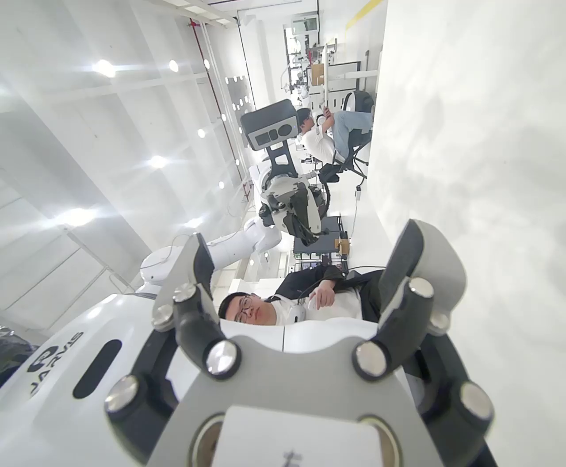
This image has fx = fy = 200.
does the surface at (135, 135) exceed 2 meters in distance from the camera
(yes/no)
yes
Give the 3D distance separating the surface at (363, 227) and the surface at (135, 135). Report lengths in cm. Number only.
433.2
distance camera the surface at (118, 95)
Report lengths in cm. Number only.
323.6
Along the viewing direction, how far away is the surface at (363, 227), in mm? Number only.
3428
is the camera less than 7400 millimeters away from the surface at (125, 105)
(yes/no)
yes
